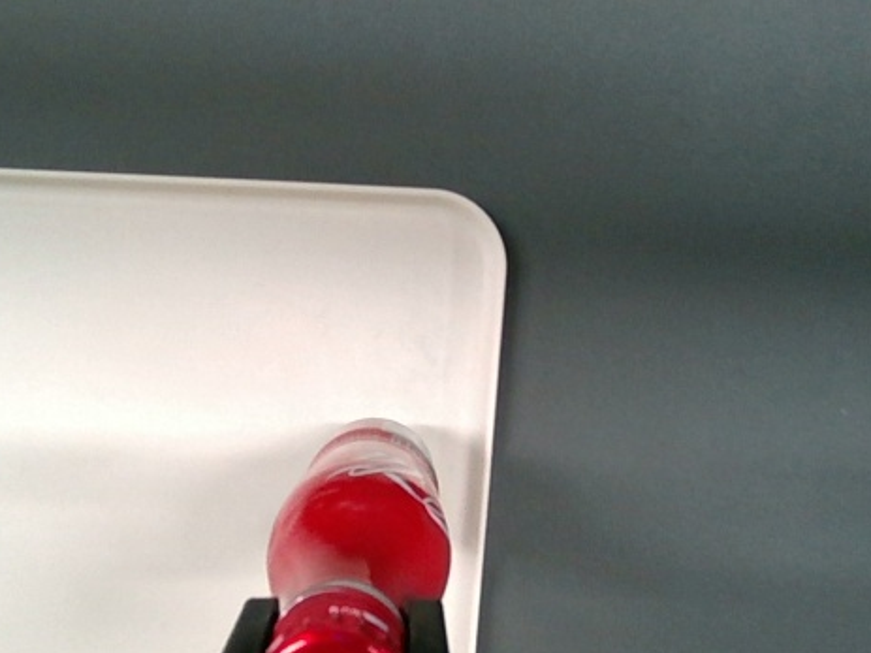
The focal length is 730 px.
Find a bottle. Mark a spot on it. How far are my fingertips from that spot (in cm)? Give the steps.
Where the fingertips would meet: at (334, 639), depth ~ 15.5 cm
Bottle: at (360, 539), depth ~ 17.4 cm
Ahead = object depth - fingertip depth = 17.4 - 15.5 = 1.9 cm
Right of the fingertips ~ 0.5 cm
Down from the fingertips ~ -1.8 cm
Distance = sqrt(ahead**2 + right**2 + down**2) = sqrt(1.9**2 + 0.5**2 + (-1.8)**2) = 2.7 cm
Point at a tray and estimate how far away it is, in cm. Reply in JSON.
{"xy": [59, 388], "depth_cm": 35.4}
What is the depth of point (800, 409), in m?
0.328
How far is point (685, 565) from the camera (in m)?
0.336
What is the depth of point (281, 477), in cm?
34.7
